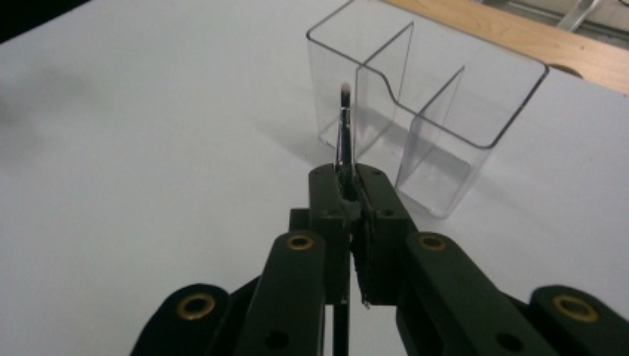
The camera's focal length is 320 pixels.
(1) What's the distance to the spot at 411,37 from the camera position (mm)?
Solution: Somewhere near 218 mm.
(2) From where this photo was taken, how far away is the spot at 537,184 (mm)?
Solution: Maybe 247 mm.
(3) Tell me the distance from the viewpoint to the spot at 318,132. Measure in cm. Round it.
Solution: Close to 29 cm.
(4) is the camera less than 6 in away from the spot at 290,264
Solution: Yes.
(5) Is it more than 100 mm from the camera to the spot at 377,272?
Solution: No.
